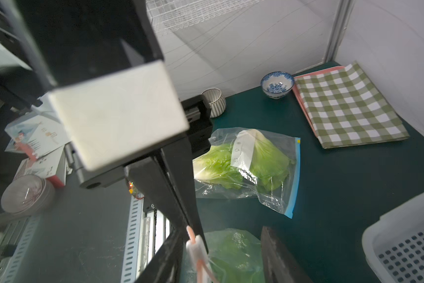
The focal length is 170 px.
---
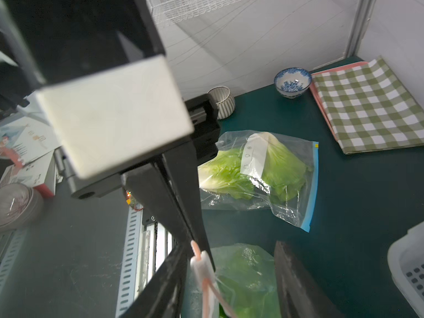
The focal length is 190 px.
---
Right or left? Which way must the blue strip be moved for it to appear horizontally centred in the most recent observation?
left
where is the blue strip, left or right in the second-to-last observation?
right
